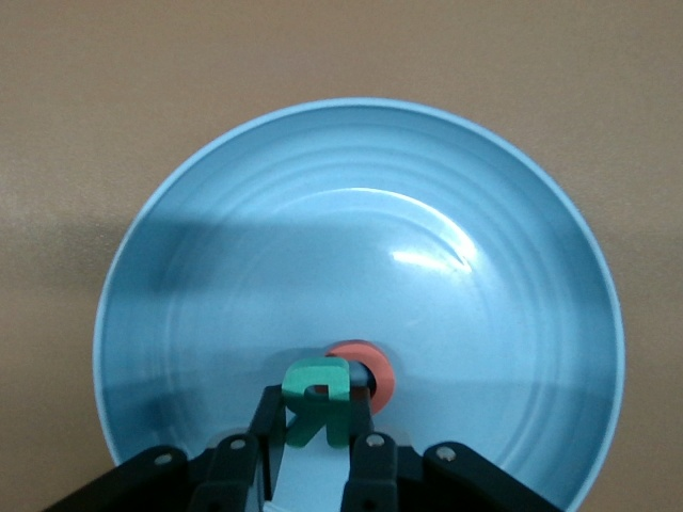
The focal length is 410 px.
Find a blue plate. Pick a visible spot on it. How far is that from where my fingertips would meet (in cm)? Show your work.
Where the fingertips would meet: pixel (316, 407), depth ≈ 16.4 cm
Blue plate: pixel (385, 223), depth ≈ 17.0 cm
Forward = object depth - fingertip depth = 17.0 - 16.4 = 0.6 cm
Right of the fingertips ≈ 2.8 cm
Down from the fingertips ≈ -7.4 cm
Distance = √(forward² + right² + down²) = √(0.6² + 2.8² + (-7.4)²) = 7.9 cm
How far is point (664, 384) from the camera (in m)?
0.18
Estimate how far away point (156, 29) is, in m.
0.17
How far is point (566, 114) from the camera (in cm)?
17.1
